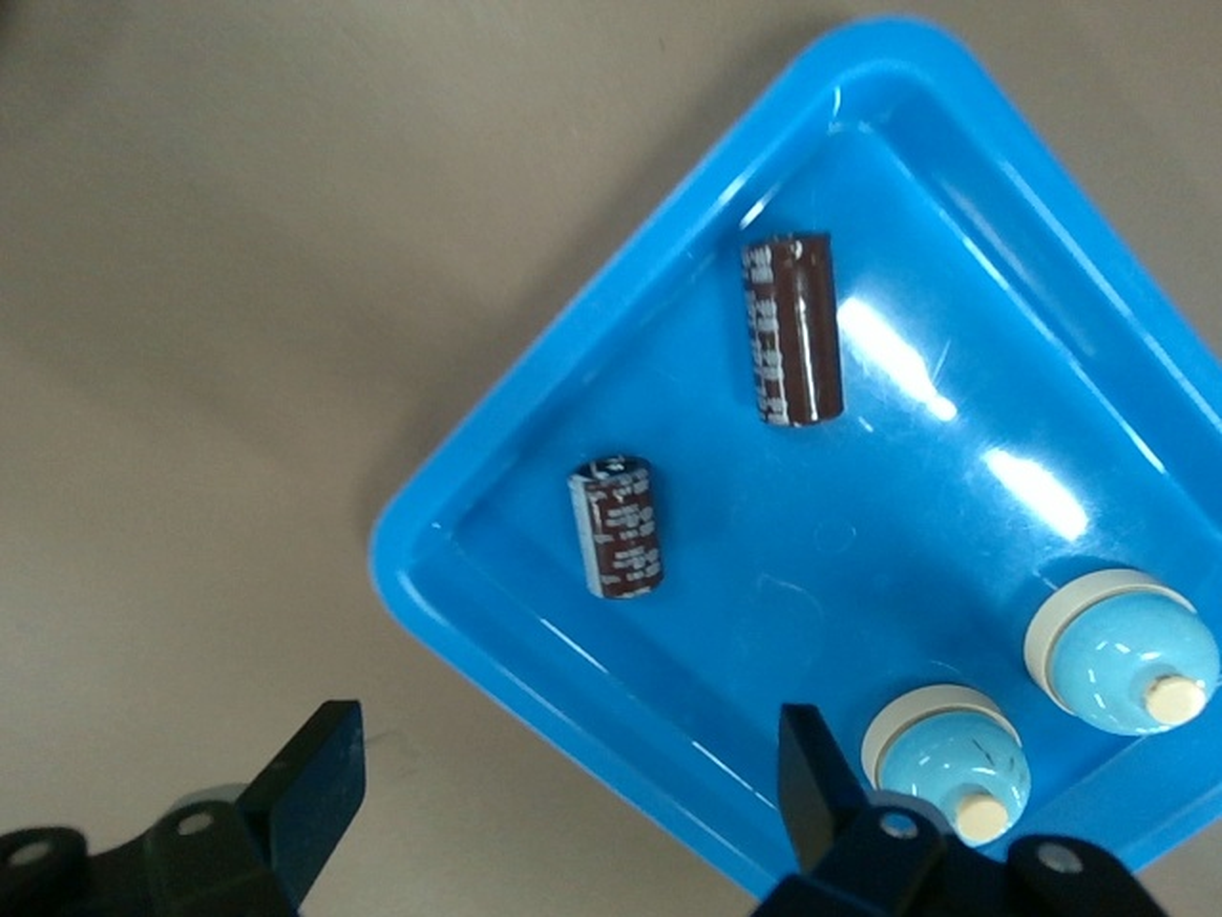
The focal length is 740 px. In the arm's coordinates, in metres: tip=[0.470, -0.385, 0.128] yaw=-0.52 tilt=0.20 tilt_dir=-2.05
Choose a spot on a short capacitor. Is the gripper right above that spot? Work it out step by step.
Short capacitor: pixel (617, 528)
Spot straight below the gripper: (585, 554)
Gap right in the image ≈ 0.012 m
Gap up in the image ≈ 0.010 m
Image right, in the arm's axes = (cos(yaw), sin(yaw)) = (cos(-0.52), sin(-0.52)) = (0.868, -0.497)
Image up, in the arm's axes = (-sin(yaw), cos(yaw)) = (0.497, 0.868)
Move = gap right · image right + gap up · image up = 0.012 · (0.868, -0.497) + 0.010 · (0.497, 0.868) = (0.015, 0.003) m
Goal = tip + move = (0.470, -0.385) + (0.015, 0.003) = (0.485, -0.382) m
Distance to move = √(0.015² + 0.003²) = 0.015 m
Lined up (within 0.02 m)? 0.015 < 0.02, so yes
